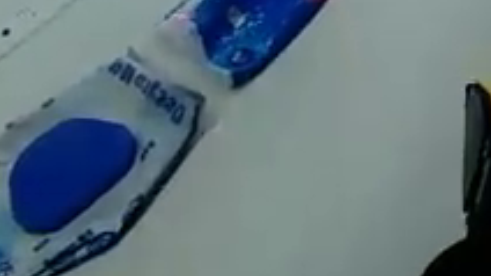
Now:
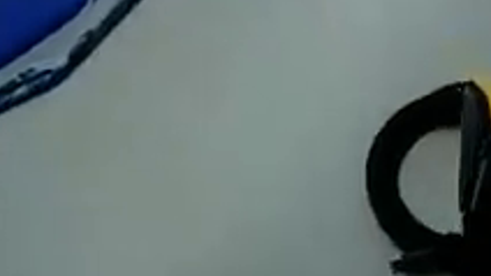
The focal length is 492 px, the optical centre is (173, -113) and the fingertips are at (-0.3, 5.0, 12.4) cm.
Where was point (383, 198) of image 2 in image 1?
out of view
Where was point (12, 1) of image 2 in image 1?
[63, 159]
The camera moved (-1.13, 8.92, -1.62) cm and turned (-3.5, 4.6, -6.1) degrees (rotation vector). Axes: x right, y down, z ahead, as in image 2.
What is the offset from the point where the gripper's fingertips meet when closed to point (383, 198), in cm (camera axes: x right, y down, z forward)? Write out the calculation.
Match in image 1: out of view, so can't triangulate
Depth ≈ 19.5 cm
Right of the camera ≈ 10.6 cm
Down from the camera ≈ 15.6 cm
Offset = (right, down, depth) - fingertips = (10.6, 15.6, 19.5) - (-0.3, 5.0, 12.4) = (10.9, 10.6, 7.1) cm
Would closing now pinch that exact spot? no
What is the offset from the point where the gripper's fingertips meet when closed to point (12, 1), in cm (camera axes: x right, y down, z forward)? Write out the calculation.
Match in image 1: (63, 159)
Lens distortion: too large to triangulate
Depth ≈ 33.7 cm
Right of the camera ≈ -11.7 cm
Down from the camera ≈ 8.2 cm
Offset = (right, down, depth) - fingertips = (-11.7, 8.2, 33.7) - (-0.3, 5.0, 12.4) = (-11.4, 3.2, 21.3) cm
Would closing now pinch that exact spot? no
